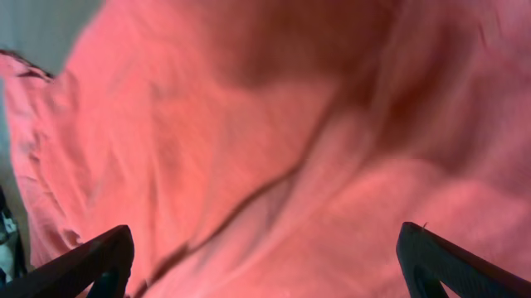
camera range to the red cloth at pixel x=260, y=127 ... 6.6 inches.
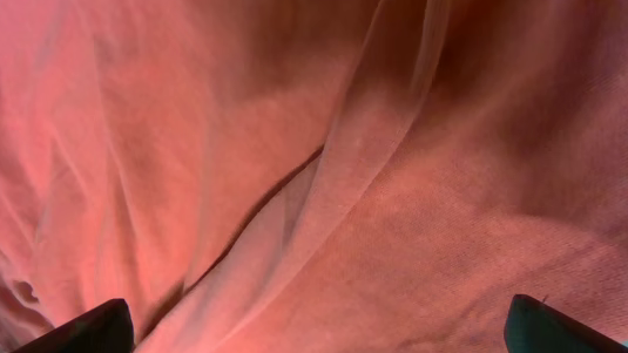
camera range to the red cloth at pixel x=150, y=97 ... 7.1 inches.
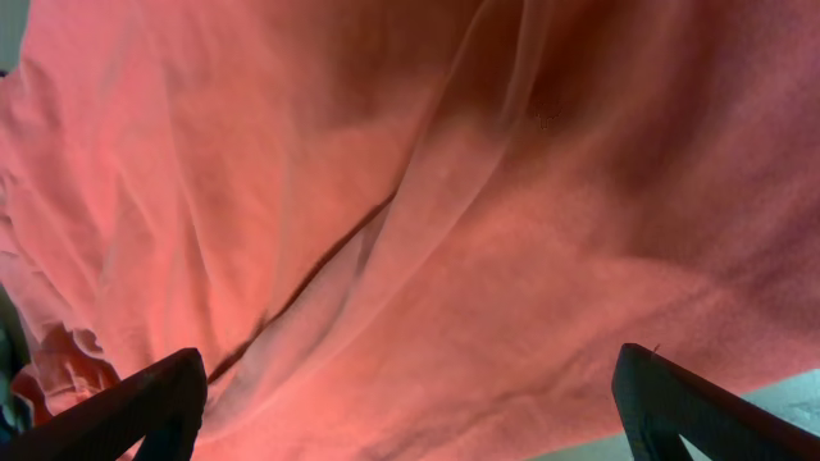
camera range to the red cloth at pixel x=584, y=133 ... 4.6 inches.
